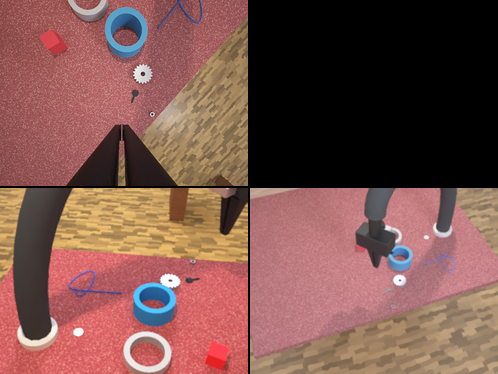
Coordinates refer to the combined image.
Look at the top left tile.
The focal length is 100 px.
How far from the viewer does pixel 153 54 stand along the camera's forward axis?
28.7 centimetres

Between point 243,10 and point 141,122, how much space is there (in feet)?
1.500

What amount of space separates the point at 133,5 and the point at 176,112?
1012 mm

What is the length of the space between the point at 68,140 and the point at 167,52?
15.89 inches

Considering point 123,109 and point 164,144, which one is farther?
point 164,144

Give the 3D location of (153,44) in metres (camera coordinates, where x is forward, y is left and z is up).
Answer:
(0.284, -0.087, 0.144)

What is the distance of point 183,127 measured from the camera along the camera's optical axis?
3.360 feet

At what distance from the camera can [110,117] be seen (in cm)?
29.7

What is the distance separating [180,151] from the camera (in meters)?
1.046

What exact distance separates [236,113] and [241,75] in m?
0.407

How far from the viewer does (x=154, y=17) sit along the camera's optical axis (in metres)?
0.278

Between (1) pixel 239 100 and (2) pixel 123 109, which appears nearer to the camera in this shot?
(2) pixel 123 109

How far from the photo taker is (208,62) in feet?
3.206

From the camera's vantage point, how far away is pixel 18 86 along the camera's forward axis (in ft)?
0.906

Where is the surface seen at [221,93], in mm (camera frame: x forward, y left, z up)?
(1012, -1032, -2)

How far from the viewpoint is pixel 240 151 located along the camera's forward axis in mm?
1081

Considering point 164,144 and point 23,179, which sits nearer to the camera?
point 23,179
